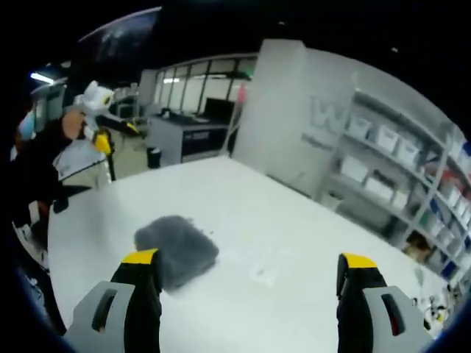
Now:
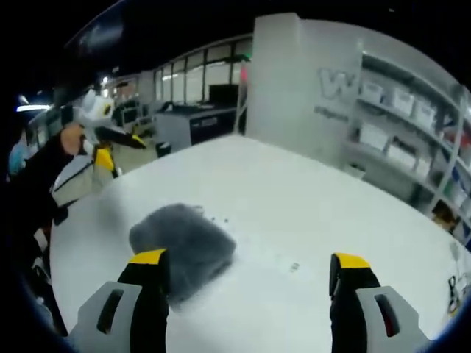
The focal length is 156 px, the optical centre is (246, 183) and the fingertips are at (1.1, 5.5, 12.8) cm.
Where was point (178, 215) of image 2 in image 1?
[176, 224]
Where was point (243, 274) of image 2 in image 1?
[224, 279]
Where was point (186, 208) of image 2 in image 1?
[181, 219]
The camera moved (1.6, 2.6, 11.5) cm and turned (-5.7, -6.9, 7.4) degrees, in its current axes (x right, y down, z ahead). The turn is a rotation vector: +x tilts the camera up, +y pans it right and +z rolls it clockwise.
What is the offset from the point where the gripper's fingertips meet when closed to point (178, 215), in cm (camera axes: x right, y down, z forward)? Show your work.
In image 1: (176, 224)
Lens distortion: too large to triangulate
Depth ≈ 30.9 cm
Right of the camera ≈ -14.6 cm
Down from the camera ≈ 6.9 cm
Offset = (right, down, depth) - fingertips = (-14.6, 6.9, 30.9) - (1.1, 5.5, 12.8) = (-15.7, 1.4, 18.1) cm
Is that point where the fingertips would close? no
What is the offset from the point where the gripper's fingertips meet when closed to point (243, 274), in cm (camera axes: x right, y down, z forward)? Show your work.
In image 1: (224, 279)
Lens distortion: too large to triangulate
Depth ≈ 26.9 cm
Right of the camera ≈ -0.4 cm
Down from the camera ≈ 17.8 cm
Offset = (right, down, depth) - fingertips = (-0.4, 17.8, 26.9) - (1.1, 5.5, 12.8) = (-1.5, 12.3, 14.1) cm
Is that point where the fingertips would close? no
